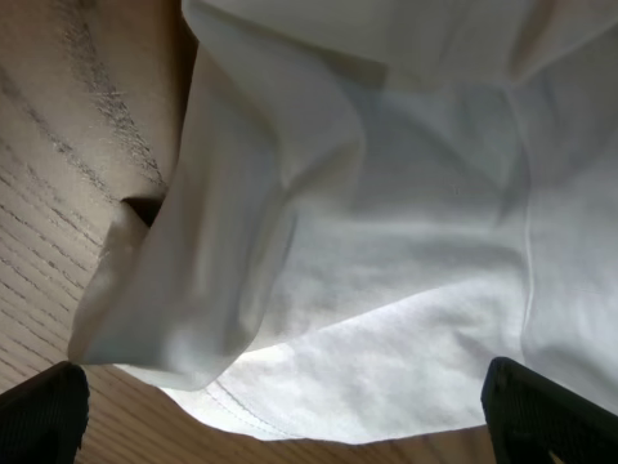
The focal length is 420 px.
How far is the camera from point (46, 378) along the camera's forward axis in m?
0.078

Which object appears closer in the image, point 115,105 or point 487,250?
point 115,105

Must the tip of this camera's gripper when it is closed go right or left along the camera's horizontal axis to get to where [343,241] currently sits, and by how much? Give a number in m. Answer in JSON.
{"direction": "right", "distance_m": 0.018}

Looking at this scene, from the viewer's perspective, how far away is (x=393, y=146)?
4.85 inches

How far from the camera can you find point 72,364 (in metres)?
0.087

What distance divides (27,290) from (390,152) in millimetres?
126

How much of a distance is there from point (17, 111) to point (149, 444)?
0.144 metres

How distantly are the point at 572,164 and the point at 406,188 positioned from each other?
54 millimetres

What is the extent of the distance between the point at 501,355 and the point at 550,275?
0.035 m

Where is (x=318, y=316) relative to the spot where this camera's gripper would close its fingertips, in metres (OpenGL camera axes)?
(0.011, 0.007, -0.040)

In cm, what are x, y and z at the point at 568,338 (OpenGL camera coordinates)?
(10.3, -4.2, -17.4)

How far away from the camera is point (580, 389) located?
0.190 metres

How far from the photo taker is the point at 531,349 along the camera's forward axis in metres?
0.174

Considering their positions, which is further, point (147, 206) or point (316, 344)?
point (316, 344)

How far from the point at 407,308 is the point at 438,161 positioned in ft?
0.169

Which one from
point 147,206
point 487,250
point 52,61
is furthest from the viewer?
point 487,250

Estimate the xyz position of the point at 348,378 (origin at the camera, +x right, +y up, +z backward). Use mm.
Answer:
(14, -54, -156)

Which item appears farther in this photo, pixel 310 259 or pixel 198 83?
pixel 310 259

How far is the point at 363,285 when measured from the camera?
0.448 feet

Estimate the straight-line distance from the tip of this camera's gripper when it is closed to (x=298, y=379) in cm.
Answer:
6.3

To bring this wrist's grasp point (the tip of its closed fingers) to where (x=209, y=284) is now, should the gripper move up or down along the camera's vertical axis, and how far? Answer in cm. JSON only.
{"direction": "up", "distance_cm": 2.1}

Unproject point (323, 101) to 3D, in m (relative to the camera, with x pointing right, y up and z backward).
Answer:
(0.004, 0.035, -0.112)

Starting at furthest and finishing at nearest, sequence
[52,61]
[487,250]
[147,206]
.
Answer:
[487,250] > [147,206] > [52,61]

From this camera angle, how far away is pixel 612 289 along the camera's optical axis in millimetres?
164

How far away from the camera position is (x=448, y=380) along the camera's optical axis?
162 mm

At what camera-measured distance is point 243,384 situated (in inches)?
6.01

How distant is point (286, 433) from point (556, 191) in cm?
13.2
